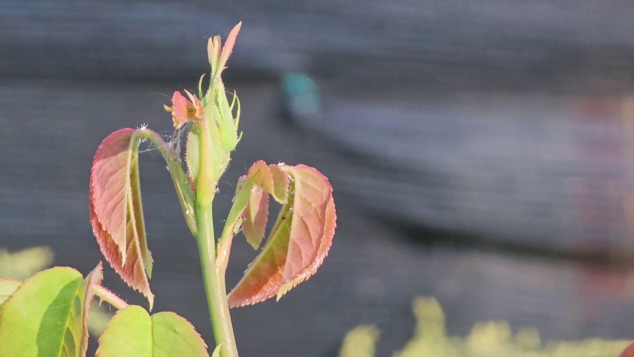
the green stem located at 176,178 size along longest axis	2.6 centimetres
